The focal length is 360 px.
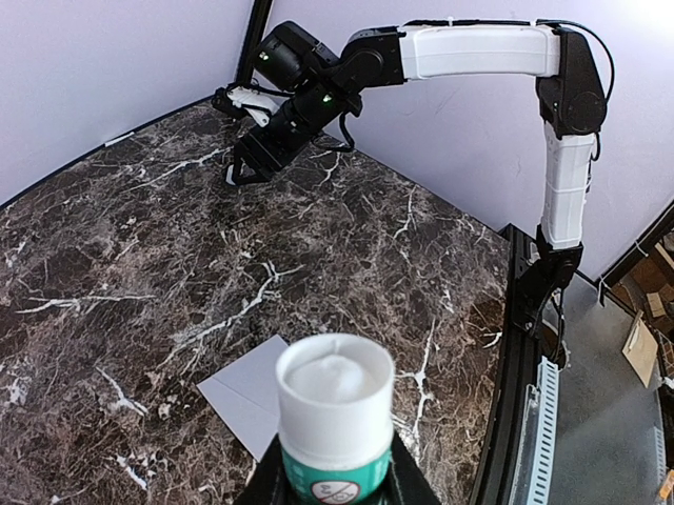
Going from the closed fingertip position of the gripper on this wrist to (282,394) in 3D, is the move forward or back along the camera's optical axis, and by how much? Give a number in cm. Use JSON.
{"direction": "back", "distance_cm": 3.4}

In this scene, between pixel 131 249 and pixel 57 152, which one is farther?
pixel 57 152

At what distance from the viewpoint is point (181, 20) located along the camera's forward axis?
52.6 centimetres

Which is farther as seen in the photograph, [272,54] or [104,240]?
[104,240]

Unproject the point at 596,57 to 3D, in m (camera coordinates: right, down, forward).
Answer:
(0.502, -0.369, 0.476)

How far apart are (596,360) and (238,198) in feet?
2.309

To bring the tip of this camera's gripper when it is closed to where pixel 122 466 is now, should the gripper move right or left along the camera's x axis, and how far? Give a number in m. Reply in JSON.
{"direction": "left", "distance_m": 0.186}

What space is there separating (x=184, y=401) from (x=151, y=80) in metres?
0.552

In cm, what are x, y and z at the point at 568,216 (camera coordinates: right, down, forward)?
(33.8, -5.4, 43.2)

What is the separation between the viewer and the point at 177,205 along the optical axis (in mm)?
475

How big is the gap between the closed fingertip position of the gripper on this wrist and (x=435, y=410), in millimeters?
346

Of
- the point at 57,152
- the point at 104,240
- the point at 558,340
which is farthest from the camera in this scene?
the point at 558,340

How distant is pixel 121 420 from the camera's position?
27.5cm

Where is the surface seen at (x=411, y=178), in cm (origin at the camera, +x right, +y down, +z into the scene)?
(18.9, -17.3, 79.7)

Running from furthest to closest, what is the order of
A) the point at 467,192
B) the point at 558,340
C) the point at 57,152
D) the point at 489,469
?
the point at 467,192
the point at 558,340
the point at 57,152
the point at 489,469

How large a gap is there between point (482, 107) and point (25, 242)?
0.800 m

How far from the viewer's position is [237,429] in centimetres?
30.8

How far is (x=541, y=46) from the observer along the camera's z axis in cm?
29.2

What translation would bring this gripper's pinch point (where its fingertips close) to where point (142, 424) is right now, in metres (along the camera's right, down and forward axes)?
(-0.175, 0.104, 0.188)

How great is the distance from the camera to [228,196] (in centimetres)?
52.1

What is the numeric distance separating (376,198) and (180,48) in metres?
0.471

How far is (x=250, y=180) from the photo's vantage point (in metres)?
0.472

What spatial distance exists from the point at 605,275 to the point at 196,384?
0.878 m

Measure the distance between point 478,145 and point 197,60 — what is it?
60.7cm

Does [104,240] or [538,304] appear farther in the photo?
[538,304]

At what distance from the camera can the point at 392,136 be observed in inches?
29.89

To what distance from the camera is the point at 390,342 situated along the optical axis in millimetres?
437
